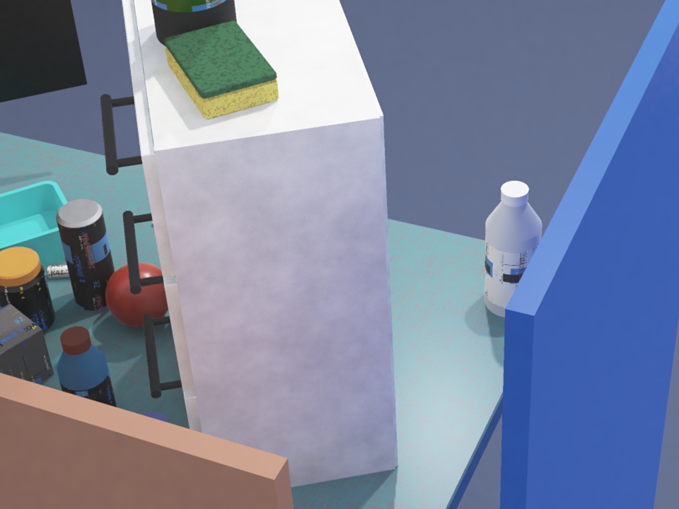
How far is the can at pixel (85, 252) from where the picture was taken? Round it. 5 feet
Given the jar at pixel (25, 285) and the sponge at pixel (221, 69), return the one farther from the camera. the jar
Relative to the camera, is the surface at (240, 423) nearer than the surface at (43, 9)? Write 1 for yes and 0 for no. 1
